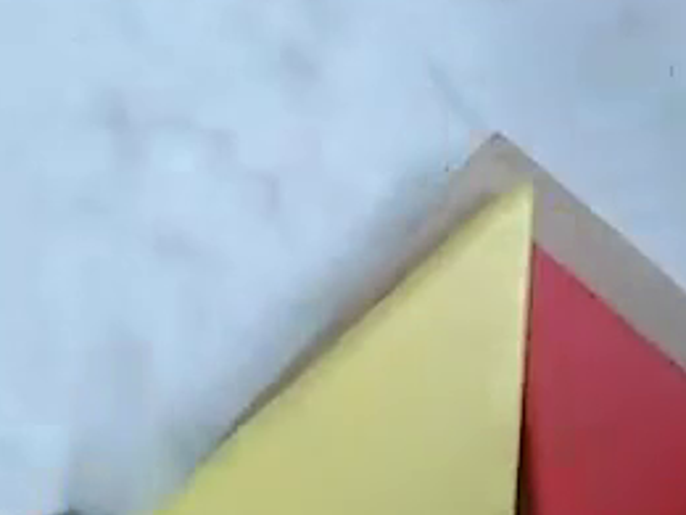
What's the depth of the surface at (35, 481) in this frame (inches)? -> 6.2
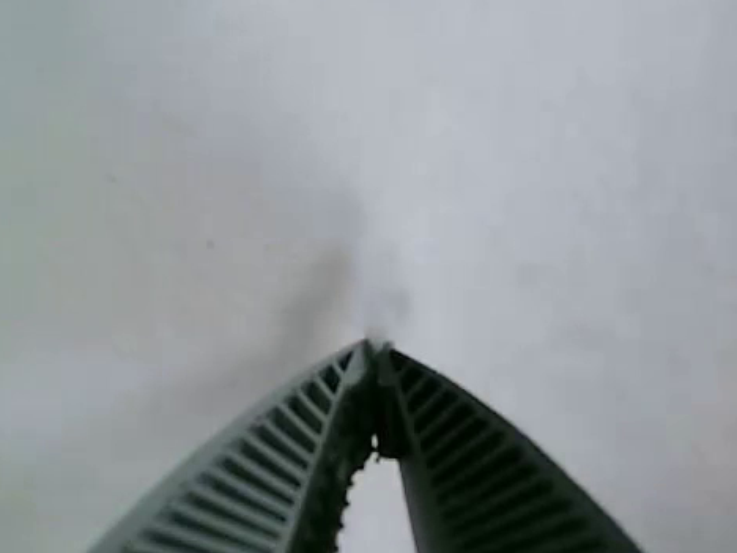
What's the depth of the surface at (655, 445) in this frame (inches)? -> 5.4
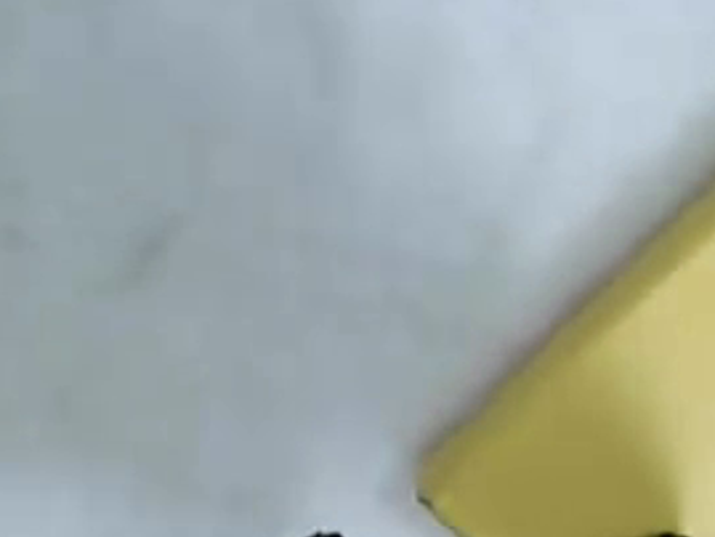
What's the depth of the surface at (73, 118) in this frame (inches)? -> 5.0
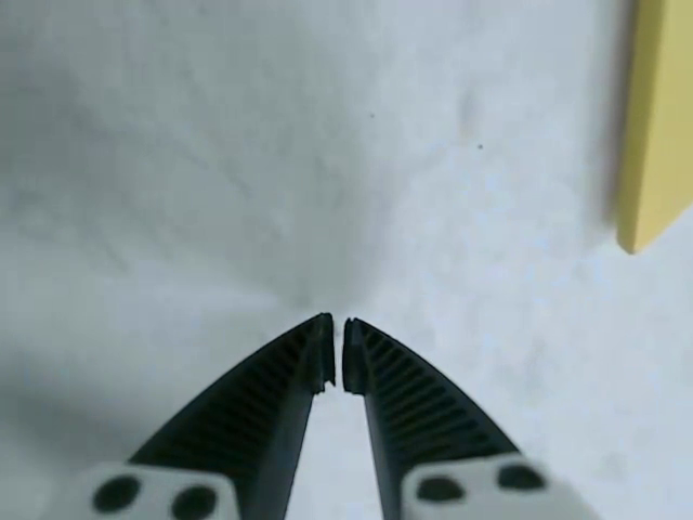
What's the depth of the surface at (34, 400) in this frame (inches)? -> 6.2
